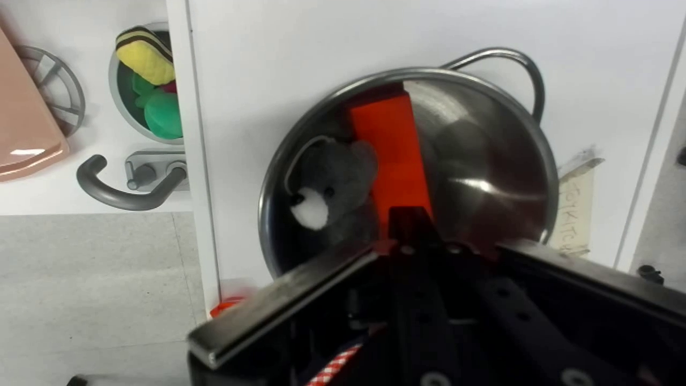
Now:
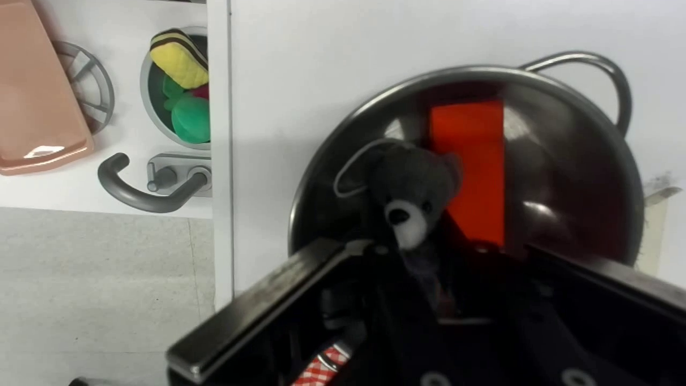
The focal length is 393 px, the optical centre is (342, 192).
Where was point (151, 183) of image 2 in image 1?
[131, 182]
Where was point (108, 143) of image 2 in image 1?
[83, 145]
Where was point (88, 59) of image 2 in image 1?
[53, 62]
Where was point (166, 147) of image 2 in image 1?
[142, 145]
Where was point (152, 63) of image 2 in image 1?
[119, 62]
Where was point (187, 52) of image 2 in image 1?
[153, 49]
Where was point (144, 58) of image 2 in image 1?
[111, 57]
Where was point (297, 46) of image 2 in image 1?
[256, 56]
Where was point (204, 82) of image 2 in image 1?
[174, 79]
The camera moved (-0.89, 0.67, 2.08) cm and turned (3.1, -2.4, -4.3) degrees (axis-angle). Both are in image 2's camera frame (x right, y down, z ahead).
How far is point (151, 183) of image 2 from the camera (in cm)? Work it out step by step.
In image 1: (131, 182)
Lens distortion: small
Without the rotation = (131, 182) rotated by (-3.1, 2.4, 4.3) degrees = (152, 188)
Parallax in y = 188 − 183 = 5 px, too small to triangulate
Estimated depth ≈ 52.2 cm
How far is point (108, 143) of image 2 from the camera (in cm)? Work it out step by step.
In image 1: (83, 145)
Lens distortion: small
Without the rotation = (83, 145) rotated by (-3.1, 2.4, 4.3) degrees = (111, 149)
Parallax in y = 149 − 143 = 6 px, too small to triangulate
Estimated depth ≈ 56.7 cm
